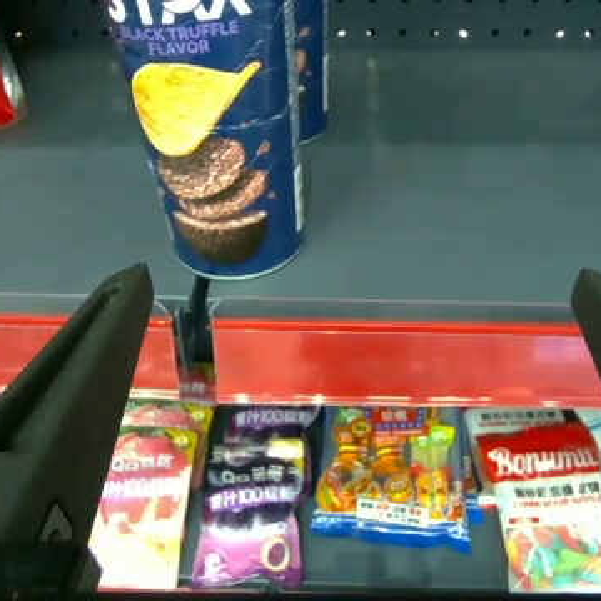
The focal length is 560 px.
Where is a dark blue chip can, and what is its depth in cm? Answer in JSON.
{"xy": [216, 142], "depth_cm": 21.1}
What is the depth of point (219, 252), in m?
0.248
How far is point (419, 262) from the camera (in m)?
0.267
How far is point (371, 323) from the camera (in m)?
0.243
